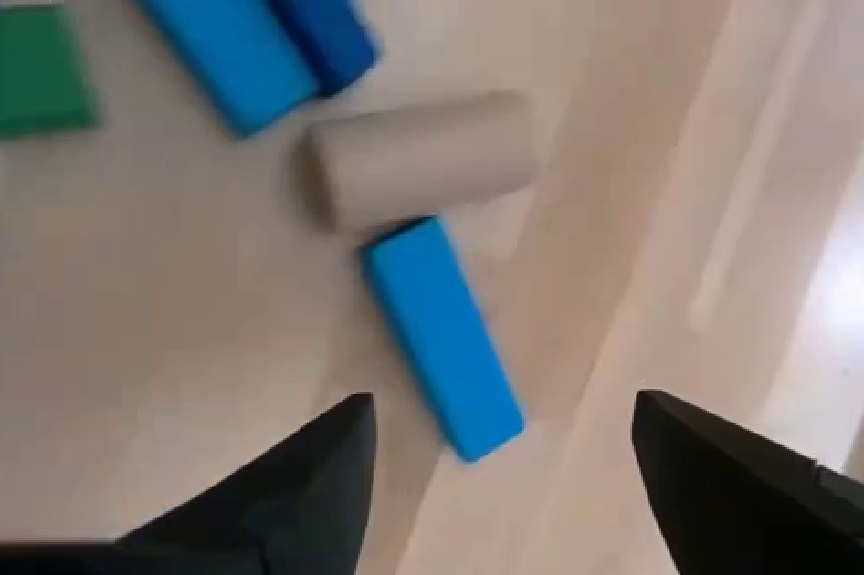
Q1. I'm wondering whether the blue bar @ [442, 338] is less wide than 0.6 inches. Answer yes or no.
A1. No

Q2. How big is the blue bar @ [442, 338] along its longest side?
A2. 3.0 inches

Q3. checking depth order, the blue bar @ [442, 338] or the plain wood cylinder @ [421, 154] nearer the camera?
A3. The plain wood cylinder

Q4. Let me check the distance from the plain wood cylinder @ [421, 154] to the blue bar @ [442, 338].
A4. 2.2 inches

